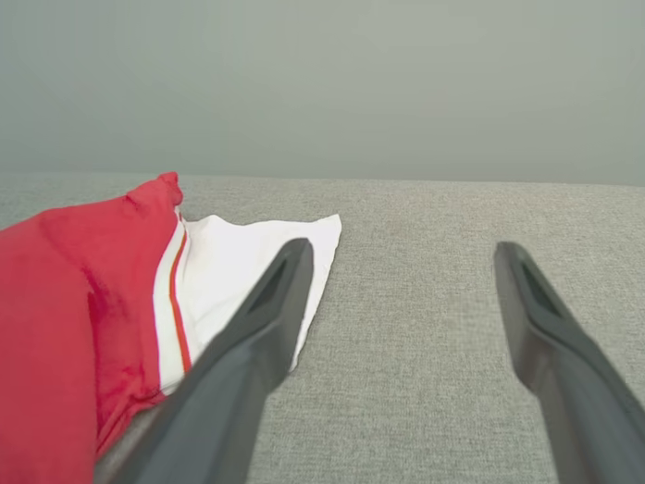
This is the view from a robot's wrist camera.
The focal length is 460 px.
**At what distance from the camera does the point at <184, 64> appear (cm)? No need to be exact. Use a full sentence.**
The z-distance from the camera to the point at <184, 64> is 61 centimeters.

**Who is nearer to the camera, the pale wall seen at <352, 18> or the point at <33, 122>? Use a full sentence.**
Weighing the pale wall seen at <352, 18> against the point at <33, 122> for camera distance, the nearer is the pale wall seen at <352, 18>.

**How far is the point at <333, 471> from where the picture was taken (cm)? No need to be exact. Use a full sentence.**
In this image, the depth of the point at <333, 471> is roughly 19 centimeters.

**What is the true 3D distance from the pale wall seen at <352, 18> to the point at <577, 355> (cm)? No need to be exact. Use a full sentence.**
The pale wall seen at <352, 18> and the point at <577, 355> sit about 54 centimeters from each other.

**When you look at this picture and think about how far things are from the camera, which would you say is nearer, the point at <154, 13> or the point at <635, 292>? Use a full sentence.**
Of the two, the point at <154, 13> and the point at <635, 292>, the one nearest the camera is the point at <635, 292>.

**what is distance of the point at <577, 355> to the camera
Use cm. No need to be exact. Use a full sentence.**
The point at <577, 355> appears at a camera distance of 7 centimeters.

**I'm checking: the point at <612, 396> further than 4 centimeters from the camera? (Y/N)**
Y

